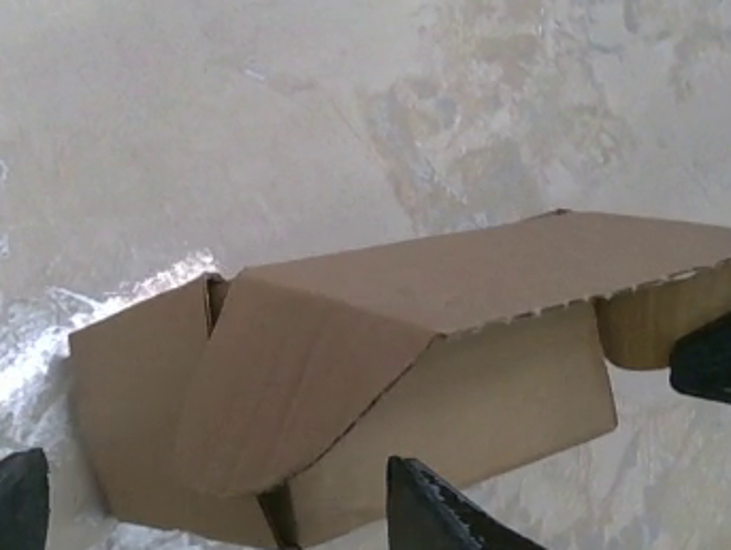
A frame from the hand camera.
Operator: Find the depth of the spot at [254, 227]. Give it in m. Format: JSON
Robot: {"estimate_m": 0.307}
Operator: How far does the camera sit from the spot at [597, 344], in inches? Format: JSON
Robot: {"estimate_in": 8.8}
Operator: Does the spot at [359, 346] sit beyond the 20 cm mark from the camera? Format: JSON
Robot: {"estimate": false}
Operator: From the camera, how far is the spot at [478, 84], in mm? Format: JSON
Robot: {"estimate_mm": 384}
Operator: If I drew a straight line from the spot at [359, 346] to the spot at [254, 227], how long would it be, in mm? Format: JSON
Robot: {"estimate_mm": 181}
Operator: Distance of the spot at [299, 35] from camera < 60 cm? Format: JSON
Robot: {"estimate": true}
